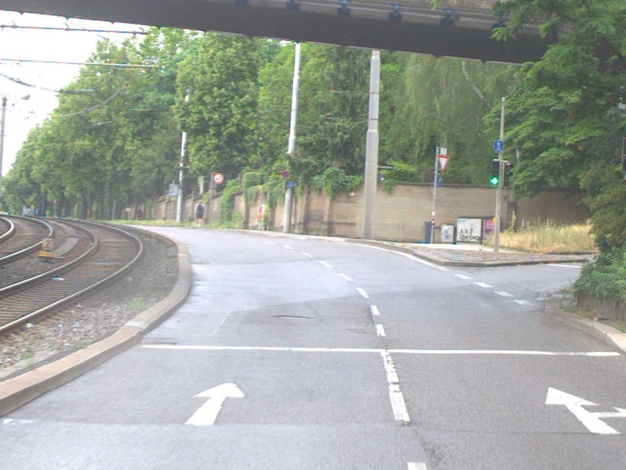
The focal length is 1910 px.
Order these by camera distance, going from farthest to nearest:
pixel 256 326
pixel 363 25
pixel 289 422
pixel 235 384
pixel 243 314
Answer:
pixel 363 25 > pixel 243 314 > pixel 256 326 > pixel 235 384 > pixel 289 422

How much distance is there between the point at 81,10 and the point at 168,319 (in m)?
13.2

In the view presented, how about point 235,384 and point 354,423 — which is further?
point 235,384

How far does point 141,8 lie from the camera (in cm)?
3936

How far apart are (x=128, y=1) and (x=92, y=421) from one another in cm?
2423

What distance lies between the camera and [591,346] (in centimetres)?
2613

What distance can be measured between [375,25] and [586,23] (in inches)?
166

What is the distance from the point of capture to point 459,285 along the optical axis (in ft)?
143

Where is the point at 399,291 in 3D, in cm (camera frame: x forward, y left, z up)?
(4081, -185, -120)

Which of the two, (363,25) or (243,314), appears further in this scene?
(363,25)

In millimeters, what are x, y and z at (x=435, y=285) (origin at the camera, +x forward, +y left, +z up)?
(43492, -2773, -1149)

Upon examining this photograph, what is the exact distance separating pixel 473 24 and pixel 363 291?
6572 mm

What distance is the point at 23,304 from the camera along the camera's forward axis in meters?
34.9

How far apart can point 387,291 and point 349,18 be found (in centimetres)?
621

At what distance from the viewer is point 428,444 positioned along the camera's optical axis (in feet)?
46.2

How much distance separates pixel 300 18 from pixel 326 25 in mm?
668

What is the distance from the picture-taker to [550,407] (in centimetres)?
1737

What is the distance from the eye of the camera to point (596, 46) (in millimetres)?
32232

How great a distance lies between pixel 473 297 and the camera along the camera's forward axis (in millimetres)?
39551

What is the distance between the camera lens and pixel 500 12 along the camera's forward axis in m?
36.7

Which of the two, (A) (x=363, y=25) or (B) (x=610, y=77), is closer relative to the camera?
(B) (x=610, y=77)

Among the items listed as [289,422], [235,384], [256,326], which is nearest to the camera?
[289,422]

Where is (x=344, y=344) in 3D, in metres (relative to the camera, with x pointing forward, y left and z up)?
(25.68, -0.43, -1.46)
